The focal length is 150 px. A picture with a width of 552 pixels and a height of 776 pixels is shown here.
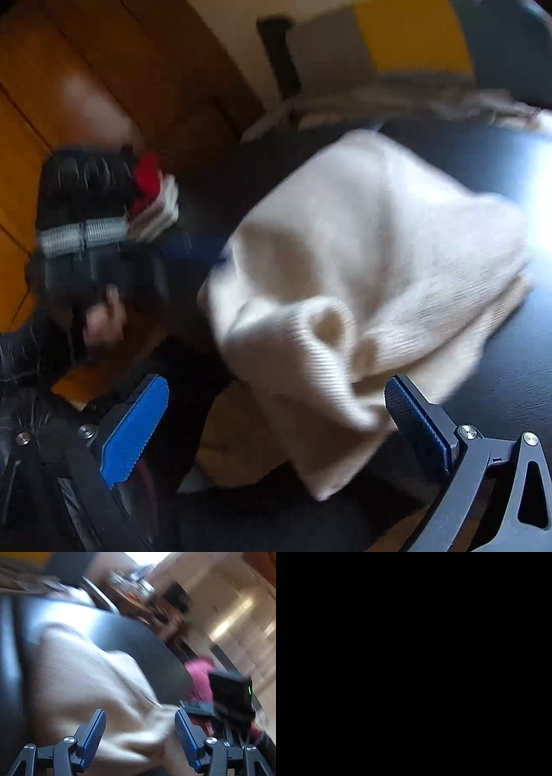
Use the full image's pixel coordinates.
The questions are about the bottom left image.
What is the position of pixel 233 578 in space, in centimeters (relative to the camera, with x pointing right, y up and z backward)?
(206.1, 190.5, -225.0)

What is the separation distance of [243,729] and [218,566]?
358.2cm

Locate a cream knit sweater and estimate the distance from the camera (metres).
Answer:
(86, 678), 0.203 metres

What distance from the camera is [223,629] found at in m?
2.553

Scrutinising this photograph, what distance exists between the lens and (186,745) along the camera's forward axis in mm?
85

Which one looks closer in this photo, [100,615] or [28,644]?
[28,644]

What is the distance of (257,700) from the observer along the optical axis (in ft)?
7.064

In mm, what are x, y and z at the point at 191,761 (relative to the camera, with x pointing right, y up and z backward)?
(34, -62, -72)

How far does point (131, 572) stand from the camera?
1.548 meters

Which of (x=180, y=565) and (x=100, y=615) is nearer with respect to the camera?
(x=100, y=615)

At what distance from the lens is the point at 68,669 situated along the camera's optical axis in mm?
191

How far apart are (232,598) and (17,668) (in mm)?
3406

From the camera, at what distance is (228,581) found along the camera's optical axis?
2324mm

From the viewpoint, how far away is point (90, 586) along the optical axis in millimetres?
961

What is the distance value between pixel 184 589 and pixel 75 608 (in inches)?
103.80

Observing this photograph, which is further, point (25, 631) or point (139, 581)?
point (139, 581)

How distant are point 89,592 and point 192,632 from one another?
2415 millimetres

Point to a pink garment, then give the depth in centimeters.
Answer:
[199,670], 121.7 centimeters

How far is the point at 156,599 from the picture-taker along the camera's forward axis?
2.183m

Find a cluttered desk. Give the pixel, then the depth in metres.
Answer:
(138, 588), 1.475 metres
